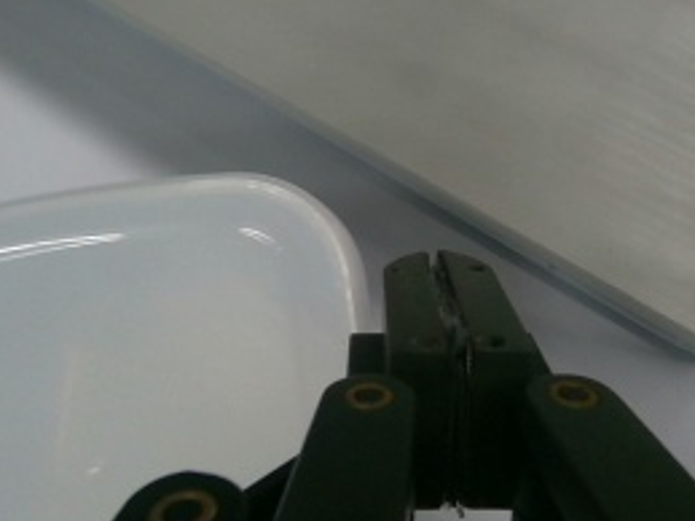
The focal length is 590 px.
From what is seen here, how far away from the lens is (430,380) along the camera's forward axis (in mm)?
79

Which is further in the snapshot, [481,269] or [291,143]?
[291,143]

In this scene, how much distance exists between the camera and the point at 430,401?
3.09 inches

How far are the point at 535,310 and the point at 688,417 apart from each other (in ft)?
0.175

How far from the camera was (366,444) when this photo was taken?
6.4 cm

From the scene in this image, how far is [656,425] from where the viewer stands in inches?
6.46

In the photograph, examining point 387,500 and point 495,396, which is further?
point 495,396

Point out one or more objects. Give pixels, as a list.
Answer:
- white lid [84,390]

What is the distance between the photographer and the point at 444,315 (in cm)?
8.9

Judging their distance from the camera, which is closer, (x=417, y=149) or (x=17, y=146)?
(x=417, y=149)

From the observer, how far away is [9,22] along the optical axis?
244 mm

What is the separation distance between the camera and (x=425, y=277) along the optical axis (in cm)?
10.7

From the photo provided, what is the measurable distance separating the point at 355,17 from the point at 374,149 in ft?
0.166

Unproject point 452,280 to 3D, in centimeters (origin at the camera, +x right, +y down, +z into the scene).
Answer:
(1.9, 0.4, 10.2)

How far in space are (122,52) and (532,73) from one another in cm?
15.5

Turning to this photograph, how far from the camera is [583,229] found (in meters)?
0.168

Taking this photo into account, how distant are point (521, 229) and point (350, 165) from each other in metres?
0.065

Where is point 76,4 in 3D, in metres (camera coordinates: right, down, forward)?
(-0.109, -0.103, 0.242)
